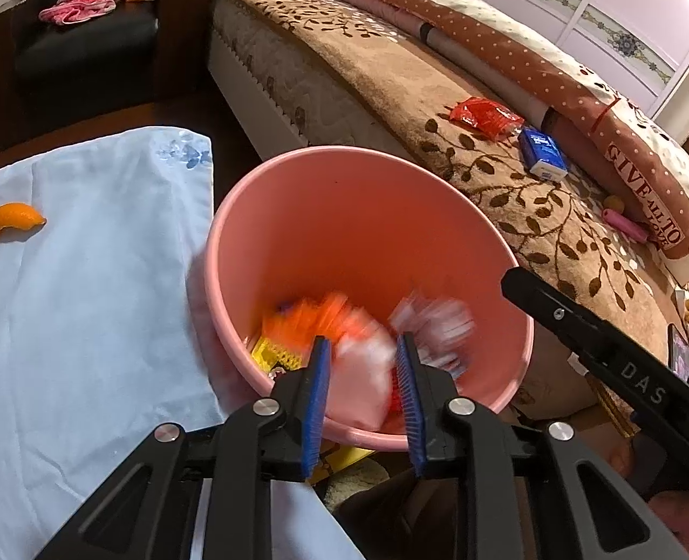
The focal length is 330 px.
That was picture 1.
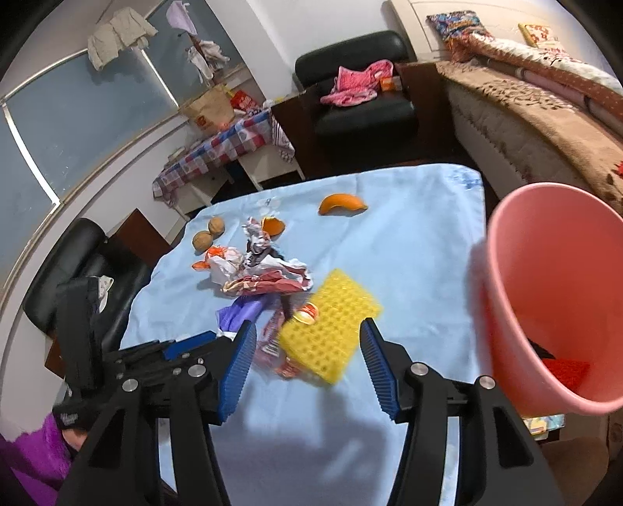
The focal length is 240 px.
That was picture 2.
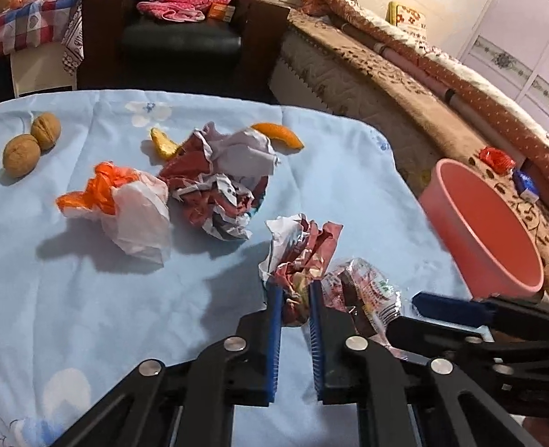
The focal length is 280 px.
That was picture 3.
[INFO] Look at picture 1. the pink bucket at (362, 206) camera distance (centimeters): 29.0
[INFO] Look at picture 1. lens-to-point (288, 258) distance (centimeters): 31.4
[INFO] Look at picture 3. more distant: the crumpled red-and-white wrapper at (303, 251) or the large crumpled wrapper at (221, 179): large crumpled wrapper
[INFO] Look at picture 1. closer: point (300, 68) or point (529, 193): point (529, 193)
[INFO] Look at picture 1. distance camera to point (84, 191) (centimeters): 19.5
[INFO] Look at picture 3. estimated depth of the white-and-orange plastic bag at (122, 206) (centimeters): 13.6
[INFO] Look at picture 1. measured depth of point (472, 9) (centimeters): 44.5
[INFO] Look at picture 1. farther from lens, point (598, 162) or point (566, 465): point (598, 162)
